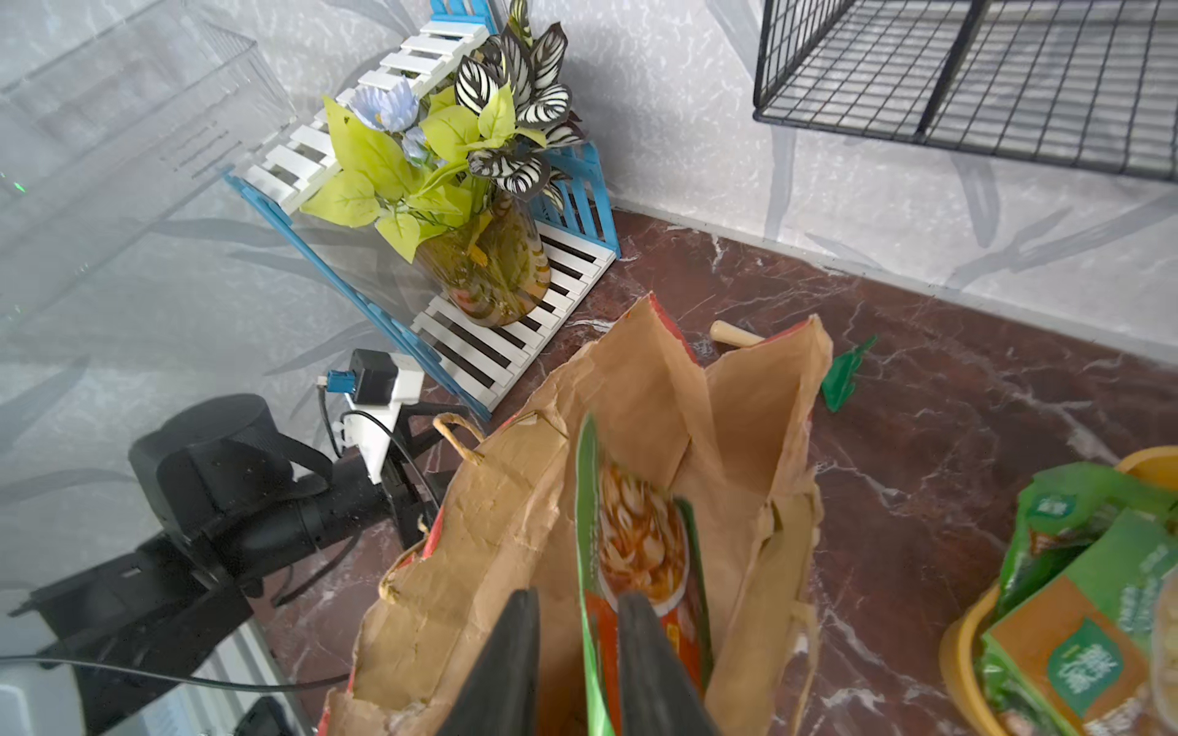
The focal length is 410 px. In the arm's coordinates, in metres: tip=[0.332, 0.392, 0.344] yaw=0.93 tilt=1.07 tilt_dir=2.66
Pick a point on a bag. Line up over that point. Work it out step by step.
Bag: at (505, 510)
Where the gripper would land: (683, 649)
Offset right in the image ≈ -0.079 m
Offset up in the image ≈ 0.059 m
Image right, in the arm's axes = (cos(yaw), sin(yaw)) = (cos(0.93), sin(0.93)) = (0.598, 0.802)
Image up, in the arm's axes = (-sin(yaw), cos(yaw)) = (-0.802, 0.598)
Move = offset right * image right + offset up * image up = -0.079 * (0.598, 0.802) + 0.059 * (-0.802, 0.598) = (-0.095, -0.028) m
Goal = tip + move = (0.332, 0.392) + (-0.095, -0.028) = (0.237, 0.364) m
Length of the move = sqrt((-0.095)^2 + (-0.028)^2) = 0.099 m
Lined up already (within 0.02 m)? 0.099 >= 0.02, so no
